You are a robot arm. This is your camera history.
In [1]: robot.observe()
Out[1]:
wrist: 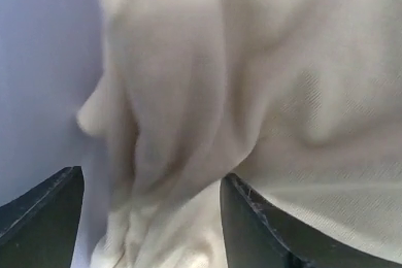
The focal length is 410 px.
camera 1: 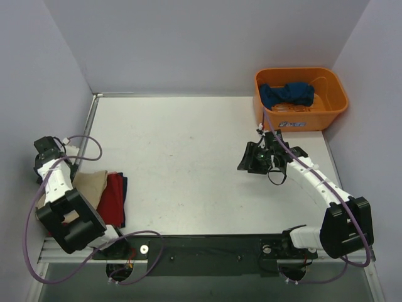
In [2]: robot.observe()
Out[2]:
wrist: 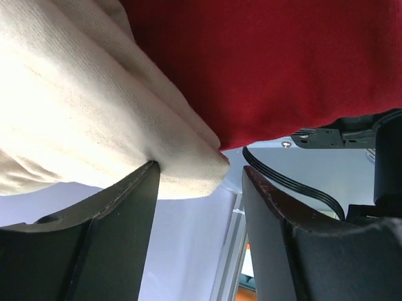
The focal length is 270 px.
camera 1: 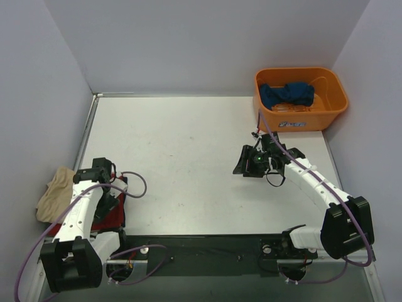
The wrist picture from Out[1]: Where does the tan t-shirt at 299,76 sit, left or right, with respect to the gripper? Right
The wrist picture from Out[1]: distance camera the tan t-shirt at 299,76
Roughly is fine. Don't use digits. Five inches
